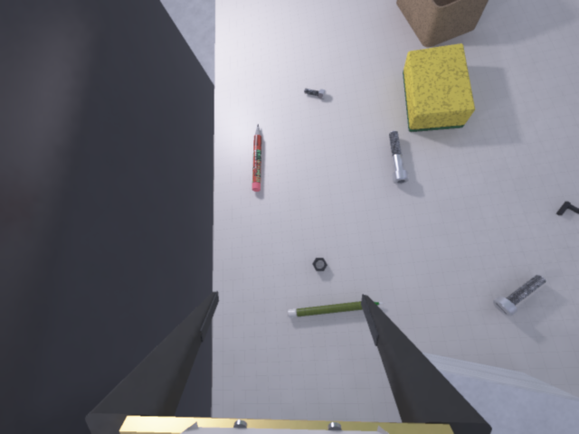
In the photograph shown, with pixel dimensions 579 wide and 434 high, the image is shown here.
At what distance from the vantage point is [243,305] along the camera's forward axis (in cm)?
33.5

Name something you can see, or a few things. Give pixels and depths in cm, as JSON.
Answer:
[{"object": "marker", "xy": [257, 161], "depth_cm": 37.6}, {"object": "sponge", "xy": [437, 89], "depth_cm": 32.3}, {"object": "bolt", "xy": [397, 159], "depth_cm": 33.0}, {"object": "nut", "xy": [316, 260], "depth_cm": 32.3}, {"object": "block", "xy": [511, 398], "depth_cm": 19.8}, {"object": "pen", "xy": [326, 309], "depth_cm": 30.4}]

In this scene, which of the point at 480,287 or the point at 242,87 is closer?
the point at 480,287

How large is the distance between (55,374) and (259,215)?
29.5cm

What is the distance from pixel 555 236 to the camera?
0.285m

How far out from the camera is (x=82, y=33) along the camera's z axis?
390mm

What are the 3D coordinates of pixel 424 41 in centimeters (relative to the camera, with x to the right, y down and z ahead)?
(19.6, -25.5, 37.7)

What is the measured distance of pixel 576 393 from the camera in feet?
0.808

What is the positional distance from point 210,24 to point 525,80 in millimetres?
1860

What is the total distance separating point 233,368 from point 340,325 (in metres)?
0.140

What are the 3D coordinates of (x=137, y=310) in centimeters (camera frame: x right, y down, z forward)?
(-24.6, 15.1, 42.1)

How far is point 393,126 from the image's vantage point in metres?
0.360

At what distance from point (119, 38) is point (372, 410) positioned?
0.679 meters

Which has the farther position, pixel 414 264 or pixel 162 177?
pixel 162 177

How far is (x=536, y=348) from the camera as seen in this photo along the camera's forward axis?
262mm

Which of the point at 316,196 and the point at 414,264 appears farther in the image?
the point at 316,196

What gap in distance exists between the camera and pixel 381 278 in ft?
1.016

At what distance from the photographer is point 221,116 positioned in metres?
0.428
